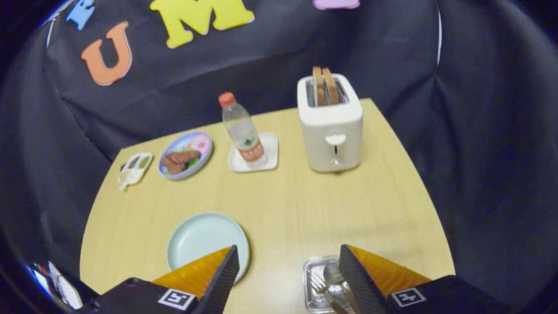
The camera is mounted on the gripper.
The range from the camera to the pale green plate at column 199, row 235 is 0.409 meters.
The depth of the small tray at column 134, row 170 is 0.622 meters.
Going straight from the small tray at column 134, row 170 to the table at column 284, row 203 covers 0.592 meters.
